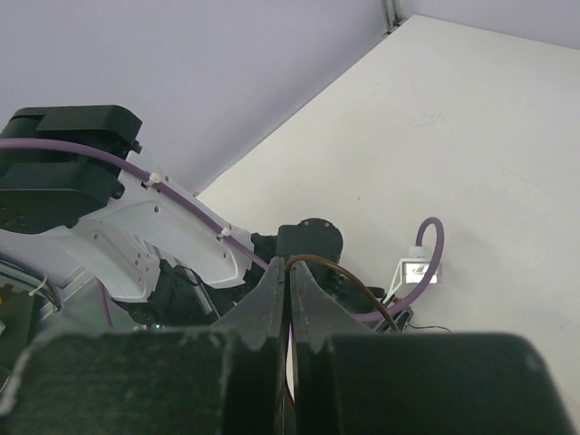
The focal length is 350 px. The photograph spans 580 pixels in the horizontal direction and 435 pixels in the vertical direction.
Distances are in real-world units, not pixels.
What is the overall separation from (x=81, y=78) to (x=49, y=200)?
0.47m

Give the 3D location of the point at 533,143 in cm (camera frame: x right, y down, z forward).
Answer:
(36.0, -11.7, 52.0)

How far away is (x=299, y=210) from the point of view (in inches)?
24.99

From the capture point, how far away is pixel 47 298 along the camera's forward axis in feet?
2.44

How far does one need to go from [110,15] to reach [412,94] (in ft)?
1.80

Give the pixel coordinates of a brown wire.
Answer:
(349, 273)

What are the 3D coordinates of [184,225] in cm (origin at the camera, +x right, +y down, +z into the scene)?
(-9.7, 0.3, 32.2)

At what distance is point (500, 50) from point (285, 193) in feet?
1.55

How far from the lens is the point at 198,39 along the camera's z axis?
0.67m

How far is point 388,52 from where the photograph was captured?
2.539ft

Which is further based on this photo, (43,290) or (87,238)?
(43,290)

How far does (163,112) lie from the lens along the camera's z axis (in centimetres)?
71.0

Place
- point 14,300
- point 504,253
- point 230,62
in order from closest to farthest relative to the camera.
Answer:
point 504,253
point 230,62
point 14,300

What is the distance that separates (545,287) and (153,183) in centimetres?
44.9

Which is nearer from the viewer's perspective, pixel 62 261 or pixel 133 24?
pixel 133 24

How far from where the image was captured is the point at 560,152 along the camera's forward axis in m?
0.50

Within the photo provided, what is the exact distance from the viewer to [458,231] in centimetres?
49.6

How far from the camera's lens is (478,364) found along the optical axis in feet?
0.10
